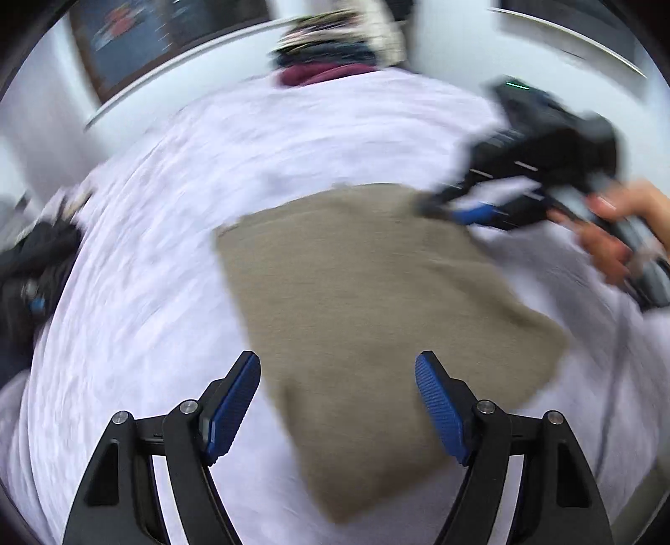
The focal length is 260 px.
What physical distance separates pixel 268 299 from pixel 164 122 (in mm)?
1175

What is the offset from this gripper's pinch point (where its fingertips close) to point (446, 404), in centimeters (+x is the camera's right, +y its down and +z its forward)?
(3.8, 0.6, -5.3)

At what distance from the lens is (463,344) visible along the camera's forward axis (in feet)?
0.553

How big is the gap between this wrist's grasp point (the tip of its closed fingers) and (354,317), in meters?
0.064

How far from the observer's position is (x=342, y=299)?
20.2 centimetres

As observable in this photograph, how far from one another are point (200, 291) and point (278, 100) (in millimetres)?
549

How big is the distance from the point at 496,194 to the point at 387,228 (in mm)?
130

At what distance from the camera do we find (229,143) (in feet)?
1.488

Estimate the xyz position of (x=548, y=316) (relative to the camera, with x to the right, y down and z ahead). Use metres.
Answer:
(0.191, 0.027, 0.173)

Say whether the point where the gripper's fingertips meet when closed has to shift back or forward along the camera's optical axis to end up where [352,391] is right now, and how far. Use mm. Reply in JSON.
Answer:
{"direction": "forward", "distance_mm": 33}

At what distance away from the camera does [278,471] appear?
156 millimetres

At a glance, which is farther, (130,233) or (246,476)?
(130,233)

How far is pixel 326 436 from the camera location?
153 millimetres

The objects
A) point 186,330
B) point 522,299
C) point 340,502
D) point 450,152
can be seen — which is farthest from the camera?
point 450,152

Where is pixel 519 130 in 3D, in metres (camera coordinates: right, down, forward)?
(0.122, -0.103, 0.115)

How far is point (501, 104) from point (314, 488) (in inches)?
11.77

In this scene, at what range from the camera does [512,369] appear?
15.1 centimetres

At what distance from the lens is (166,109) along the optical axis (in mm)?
934

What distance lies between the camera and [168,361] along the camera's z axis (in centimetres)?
22.9

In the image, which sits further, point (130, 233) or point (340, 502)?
point (130, 233)

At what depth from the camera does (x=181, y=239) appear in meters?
0.321

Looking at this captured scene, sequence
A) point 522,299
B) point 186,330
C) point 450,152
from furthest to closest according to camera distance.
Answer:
point 450,152 > point 186,330 > point 522,299

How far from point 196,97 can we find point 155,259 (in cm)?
120.3

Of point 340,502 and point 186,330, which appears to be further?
point 186,330

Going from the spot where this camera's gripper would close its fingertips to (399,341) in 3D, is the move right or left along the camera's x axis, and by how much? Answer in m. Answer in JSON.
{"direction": "right", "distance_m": 0.045}

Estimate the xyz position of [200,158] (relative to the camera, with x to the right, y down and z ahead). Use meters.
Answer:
(-0.291, -0.274, 0.451)

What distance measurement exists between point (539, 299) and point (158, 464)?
40.0 centimetres
